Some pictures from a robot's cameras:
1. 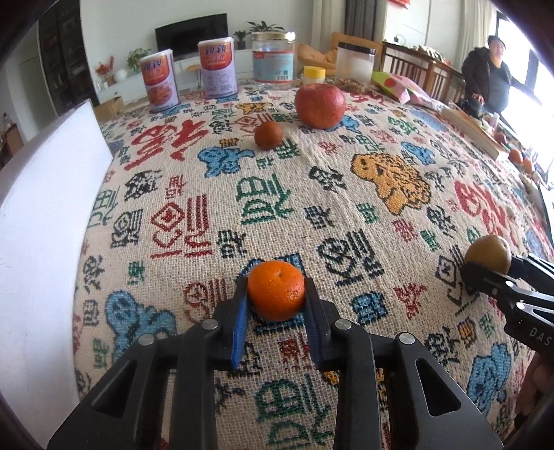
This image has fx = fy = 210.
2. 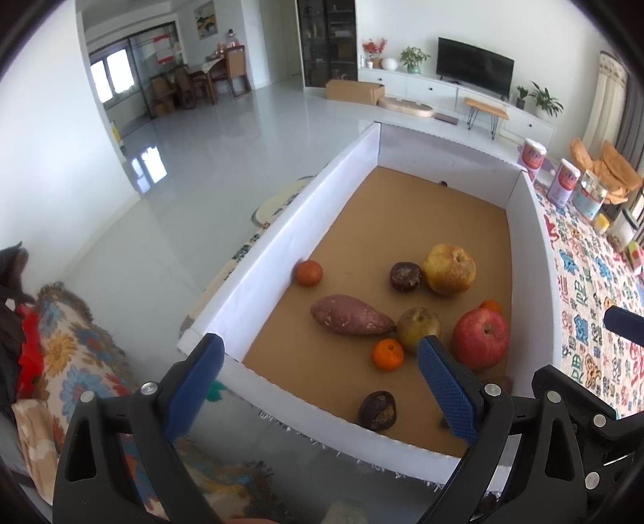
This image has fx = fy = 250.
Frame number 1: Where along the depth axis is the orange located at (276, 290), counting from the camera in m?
0.102 meters
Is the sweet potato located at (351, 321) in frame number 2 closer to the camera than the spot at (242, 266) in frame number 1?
No
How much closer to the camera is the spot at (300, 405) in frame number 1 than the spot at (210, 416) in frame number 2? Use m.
0.572 meters
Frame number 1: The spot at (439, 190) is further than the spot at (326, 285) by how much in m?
0.057 meters
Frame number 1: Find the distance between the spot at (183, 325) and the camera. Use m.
0.113 meters
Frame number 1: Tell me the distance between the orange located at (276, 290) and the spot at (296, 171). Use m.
0.126 meters
